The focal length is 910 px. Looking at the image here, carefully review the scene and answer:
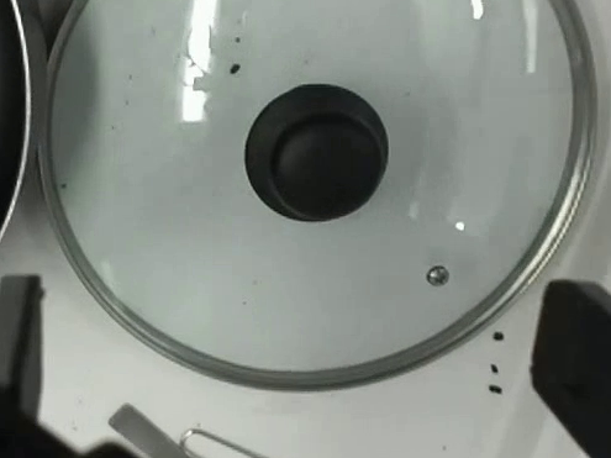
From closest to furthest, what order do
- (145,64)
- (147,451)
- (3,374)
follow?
(3,374), (145,64), (147,451)

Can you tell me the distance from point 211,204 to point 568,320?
28.8cm

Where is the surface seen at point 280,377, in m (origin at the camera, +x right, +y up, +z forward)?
(-0.013, -0.072, 0.450)

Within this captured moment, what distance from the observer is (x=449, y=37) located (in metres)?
0.42

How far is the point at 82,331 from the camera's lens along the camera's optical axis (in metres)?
0.45

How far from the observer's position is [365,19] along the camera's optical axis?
41.8cm

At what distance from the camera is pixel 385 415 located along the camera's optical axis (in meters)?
0.47

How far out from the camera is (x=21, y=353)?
12.5 centimetres

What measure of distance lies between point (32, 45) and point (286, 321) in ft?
0.65

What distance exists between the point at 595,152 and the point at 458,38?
7.7 centimetres

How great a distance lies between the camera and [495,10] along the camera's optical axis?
0.42 metres

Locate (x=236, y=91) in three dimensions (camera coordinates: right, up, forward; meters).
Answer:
(-0.032, 0.064, 0.421)

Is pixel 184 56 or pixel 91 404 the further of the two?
pixel 91 404

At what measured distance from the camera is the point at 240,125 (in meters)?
0.43

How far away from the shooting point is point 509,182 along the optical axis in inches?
17.23

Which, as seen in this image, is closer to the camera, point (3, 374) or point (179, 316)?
point (3, 374)

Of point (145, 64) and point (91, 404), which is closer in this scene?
point (145, 64)

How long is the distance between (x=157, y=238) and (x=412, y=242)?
4.74 inches

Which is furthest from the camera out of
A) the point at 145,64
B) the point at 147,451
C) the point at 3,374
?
the point at 147,451

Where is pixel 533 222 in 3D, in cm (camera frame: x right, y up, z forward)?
(10.0, 0.3, 44.2)

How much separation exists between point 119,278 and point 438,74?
177 millimetres

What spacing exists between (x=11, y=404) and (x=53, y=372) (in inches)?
13.91

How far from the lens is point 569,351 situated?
0.16m
